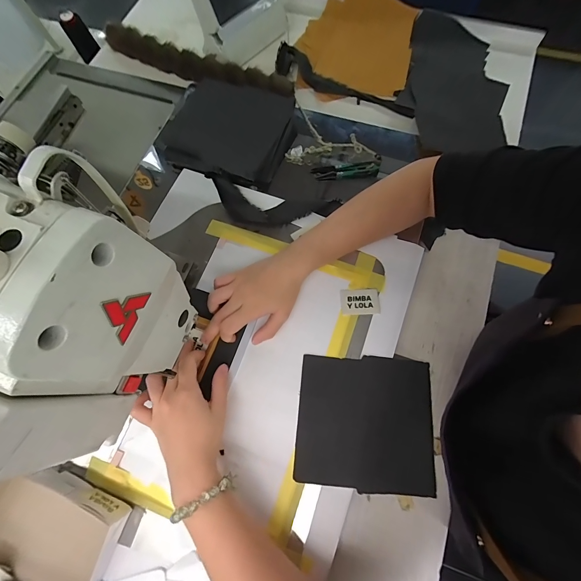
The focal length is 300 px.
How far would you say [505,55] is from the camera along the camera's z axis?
0.580 m

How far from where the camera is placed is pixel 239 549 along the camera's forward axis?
27.1 cm

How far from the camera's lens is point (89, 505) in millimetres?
310

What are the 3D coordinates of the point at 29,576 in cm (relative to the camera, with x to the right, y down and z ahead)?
(-28.5, 31.2, 32.4)

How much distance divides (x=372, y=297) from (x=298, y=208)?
0.559ft

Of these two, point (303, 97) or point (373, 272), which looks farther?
point (303, 97)

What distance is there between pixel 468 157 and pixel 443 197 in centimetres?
5.3

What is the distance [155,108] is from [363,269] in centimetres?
46.4

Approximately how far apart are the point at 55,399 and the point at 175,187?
1.141 ft

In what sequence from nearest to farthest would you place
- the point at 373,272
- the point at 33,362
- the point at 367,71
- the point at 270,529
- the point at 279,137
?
the point at 33,362
the point at 270,529
the point at 373,272
the point at 279,137
the point at 367,71

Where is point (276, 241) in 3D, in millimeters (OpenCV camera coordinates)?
(-21, -71, 430)

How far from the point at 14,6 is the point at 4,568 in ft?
3.282

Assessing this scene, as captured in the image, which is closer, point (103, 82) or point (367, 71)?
point (103, 82)

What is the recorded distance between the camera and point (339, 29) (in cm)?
59.0

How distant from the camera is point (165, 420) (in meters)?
0.315

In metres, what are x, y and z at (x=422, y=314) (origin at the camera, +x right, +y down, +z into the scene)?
(0.181, 0.033, 0.405)

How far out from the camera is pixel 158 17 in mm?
649

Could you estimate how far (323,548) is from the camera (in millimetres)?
321

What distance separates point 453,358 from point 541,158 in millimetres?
243

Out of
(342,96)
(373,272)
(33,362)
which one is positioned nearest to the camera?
(33,362)

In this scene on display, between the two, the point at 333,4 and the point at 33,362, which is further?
the point at 333,4

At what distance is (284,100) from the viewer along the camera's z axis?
47.4 cm

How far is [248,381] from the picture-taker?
0.376 meters
